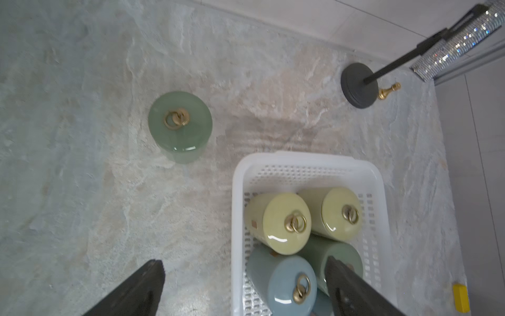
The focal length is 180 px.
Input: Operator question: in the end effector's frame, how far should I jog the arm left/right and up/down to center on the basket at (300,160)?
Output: 0.078 m right, 0.024 m down
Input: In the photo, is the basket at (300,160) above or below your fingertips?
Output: above
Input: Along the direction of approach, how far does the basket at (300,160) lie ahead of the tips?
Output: 0.167 m
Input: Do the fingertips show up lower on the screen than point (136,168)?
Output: yes
